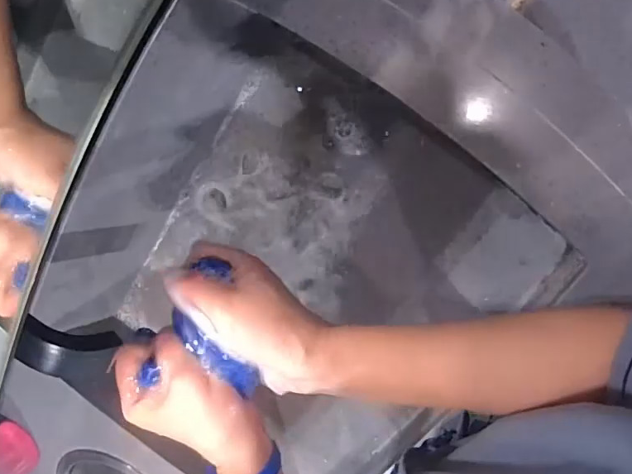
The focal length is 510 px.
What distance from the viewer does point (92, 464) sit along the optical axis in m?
0.610

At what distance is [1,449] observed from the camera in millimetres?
587

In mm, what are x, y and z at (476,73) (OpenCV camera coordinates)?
(137, -142, 405)

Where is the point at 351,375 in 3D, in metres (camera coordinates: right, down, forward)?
(0.022, 0.084, 0.301)

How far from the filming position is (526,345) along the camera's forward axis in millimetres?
287

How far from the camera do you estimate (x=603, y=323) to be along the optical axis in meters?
0.280

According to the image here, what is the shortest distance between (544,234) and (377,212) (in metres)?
0.209

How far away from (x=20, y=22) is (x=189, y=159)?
0.279 meters

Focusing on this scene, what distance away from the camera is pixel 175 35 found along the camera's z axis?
0.456m

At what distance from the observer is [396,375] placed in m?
0.296

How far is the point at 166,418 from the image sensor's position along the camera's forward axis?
0.307 meters

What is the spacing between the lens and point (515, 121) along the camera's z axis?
407mm

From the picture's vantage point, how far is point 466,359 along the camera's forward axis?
292 millimetres

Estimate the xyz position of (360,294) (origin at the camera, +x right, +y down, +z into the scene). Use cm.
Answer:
(5.4, 7.1, 62.2)
